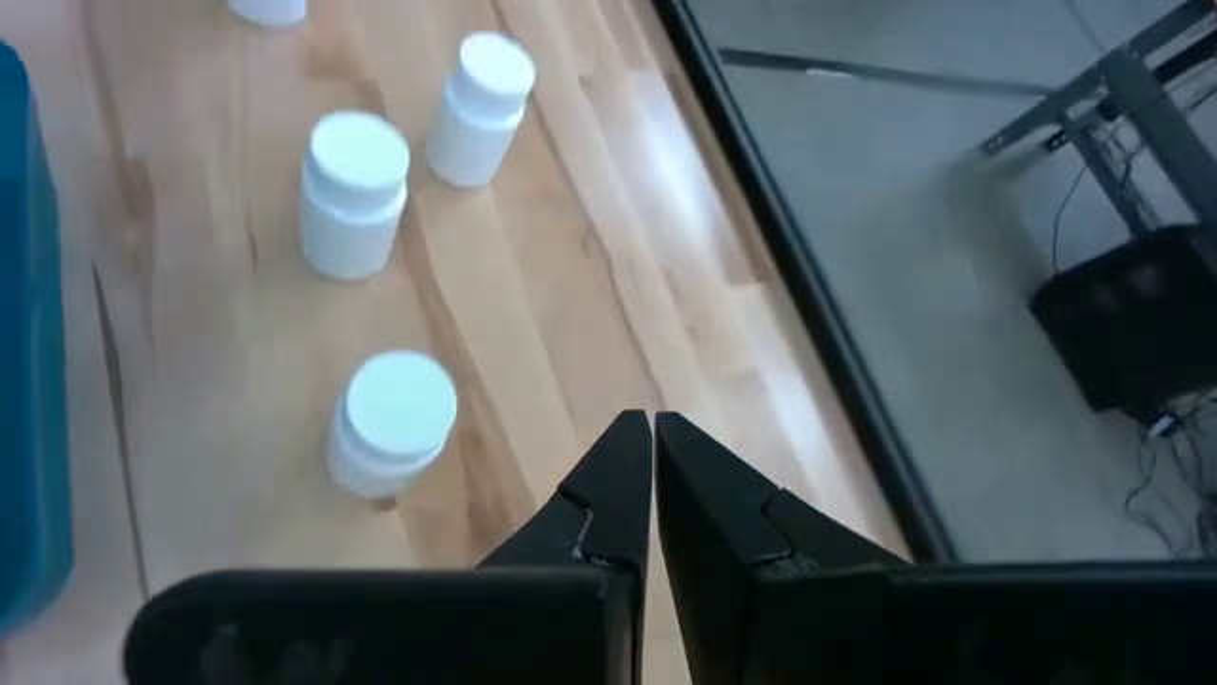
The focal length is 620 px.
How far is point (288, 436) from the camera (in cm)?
24.6
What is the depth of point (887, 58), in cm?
257.7
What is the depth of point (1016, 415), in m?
2.000
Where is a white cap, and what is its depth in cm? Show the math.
Position in the image: (394, 415)
Edge pixels: (343, 397), (439, 452)
Apparent span = sqrt((439 - 343)**2 + (452 - 397)**2) = 111 px
Actual span ~ 3.5 cm
Distance = focal length * actual span / apparent span = 620 * 3.5 / 111 = 19.5 cm
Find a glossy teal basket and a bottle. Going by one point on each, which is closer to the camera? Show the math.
Glossy teal basket: at (35, 497), depth ~ 17.1 cm
Bottle: at (491, 78), depth ~ 27.6 cm
Compare the depths: 17.1 < 27.6
Closer: glossy teal basket
